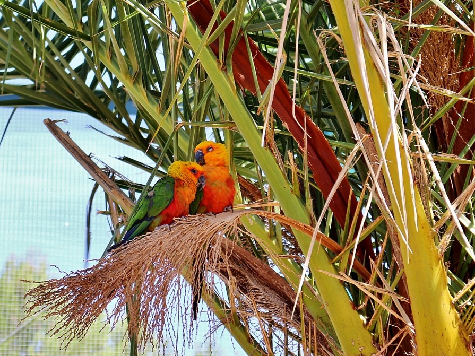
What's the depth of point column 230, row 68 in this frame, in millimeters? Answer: approx. 1086 millimeters
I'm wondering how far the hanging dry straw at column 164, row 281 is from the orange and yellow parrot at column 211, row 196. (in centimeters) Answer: approx. 37.4 centimeters
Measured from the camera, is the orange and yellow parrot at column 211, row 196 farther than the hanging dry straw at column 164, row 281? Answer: yes
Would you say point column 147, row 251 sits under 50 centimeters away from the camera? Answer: no
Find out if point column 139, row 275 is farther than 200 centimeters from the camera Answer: no
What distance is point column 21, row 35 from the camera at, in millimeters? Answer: approx. 1458 millimeters
